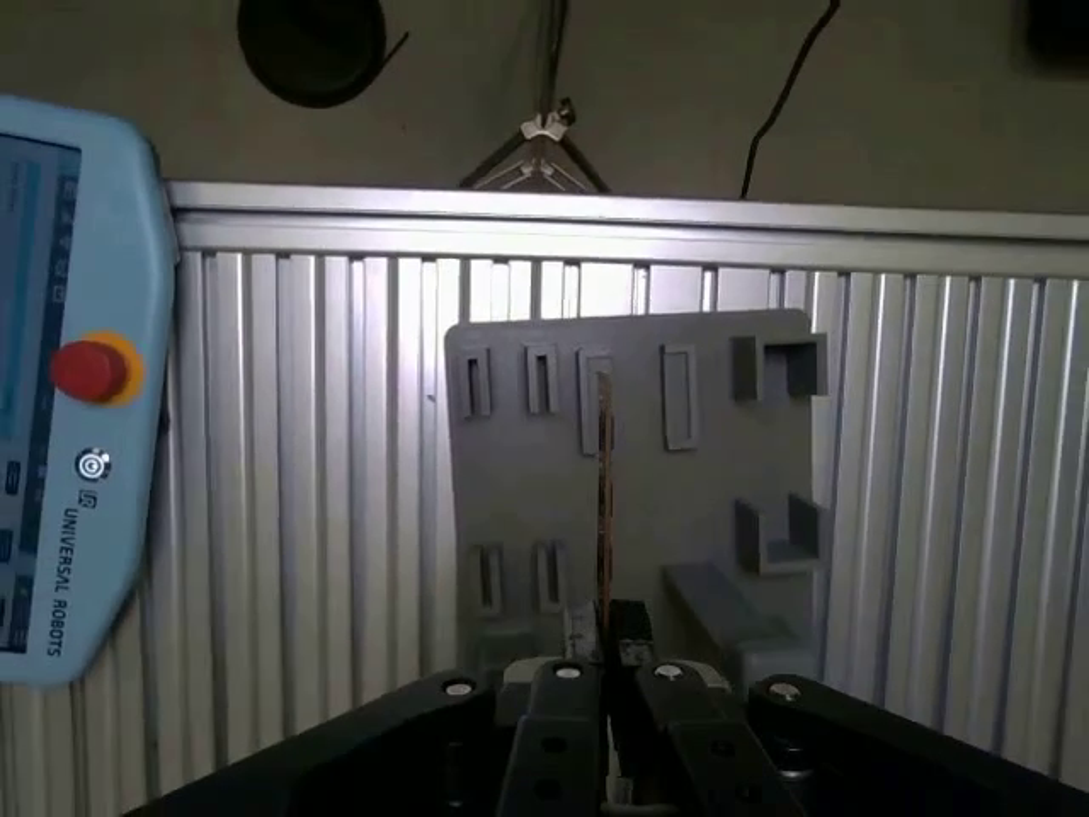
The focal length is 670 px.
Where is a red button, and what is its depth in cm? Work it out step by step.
Pixel: (89, 370)
Endpoints: (90, 341), (90, 400)
Apparent size = 400 - 341 = 59 px
Physical size ≈ 2.8 cm
Distance from the camera = focal length × physical size / apparent size = 670 × 2.8 / 59 = 31.8 cm
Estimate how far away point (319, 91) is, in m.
1.090
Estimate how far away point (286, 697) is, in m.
0.389
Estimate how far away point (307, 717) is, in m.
0.391
